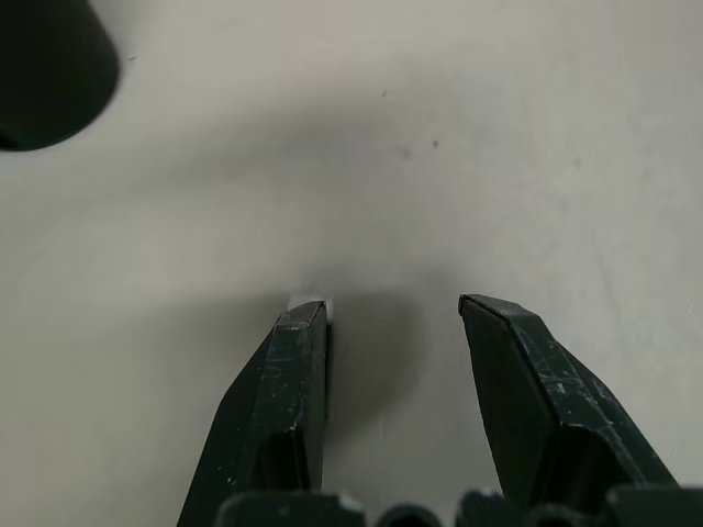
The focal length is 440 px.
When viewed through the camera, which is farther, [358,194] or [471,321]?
[358,194]

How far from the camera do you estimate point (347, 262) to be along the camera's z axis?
0.132 meters

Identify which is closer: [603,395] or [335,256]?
[603,395]

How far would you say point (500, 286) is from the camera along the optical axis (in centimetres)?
13.0

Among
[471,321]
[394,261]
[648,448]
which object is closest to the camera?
[648,448]

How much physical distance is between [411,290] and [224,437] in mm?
77

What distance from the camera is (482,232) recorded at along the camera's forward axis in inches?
5.34

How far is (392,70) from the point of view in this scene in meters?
0.158

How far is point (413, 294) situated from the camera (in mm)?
128

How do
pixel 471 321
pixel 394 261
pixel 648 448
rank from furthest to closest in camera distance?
pixel 394 261
pixel 471 321
pixel 648 448

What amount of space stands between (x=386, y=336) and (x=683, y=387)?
3.33 inches

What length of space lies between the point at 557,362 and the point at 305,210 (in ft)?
0.296

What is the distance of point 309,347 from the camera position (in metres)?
0.076

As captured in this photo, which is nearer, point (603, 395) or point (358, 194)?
point (603, 395)

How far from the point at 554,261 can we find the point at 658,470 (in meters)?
0.083

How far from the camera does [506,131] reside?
148 mm

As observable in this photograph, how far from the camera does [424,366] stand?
0.119 meters

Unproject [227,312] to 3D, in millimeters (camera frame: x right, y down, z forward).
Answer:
(-37, 13, 126)

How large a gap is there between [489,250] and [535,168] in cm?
3.5

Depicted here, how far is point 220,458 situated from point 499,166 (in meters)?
0.123

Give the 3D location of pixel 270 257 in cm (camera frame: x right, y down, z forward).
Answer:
(-2.5, -0.3, 13.3)

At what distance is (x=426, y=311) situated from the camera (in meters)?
0.126

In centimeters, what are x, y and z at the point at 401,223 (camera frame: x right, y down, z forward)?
(1.5, -1.4, 13.6)
